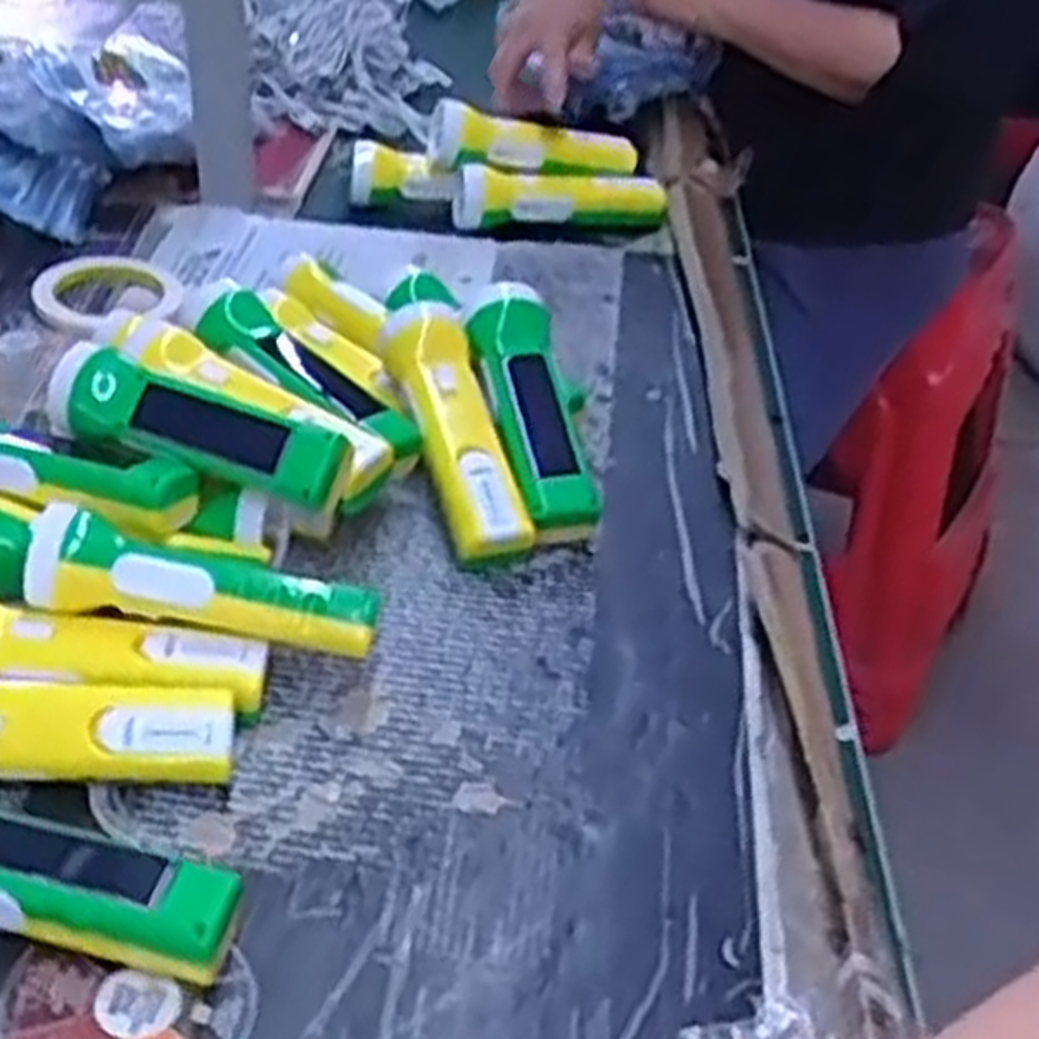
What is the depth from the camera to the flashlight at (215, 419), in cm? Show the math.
Edge pixels: (50, 378), (346, 472)
Actual size across the view ≈ 16.1 cm
Apparent size = √((346 - 50)² + (472 - 378)²) = 311 px
Focal length ≈ 1380 px
Distance from the camera = focal length × actual size / apparent size = 1380 × 16.1 / 311 = 71.4 cm
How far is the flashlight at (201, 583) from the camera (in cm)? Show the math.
Edge pixels: (27, 552), (379, 611)
Actual size across the view ≈ 16.8 cm
Apparent size = √((379 - 27)² + (611 - 552)²) = 357 px
Distance from the camera = focal length × actual size / apparent size = 1380 × 16.8 / 357 = 64.9 cm
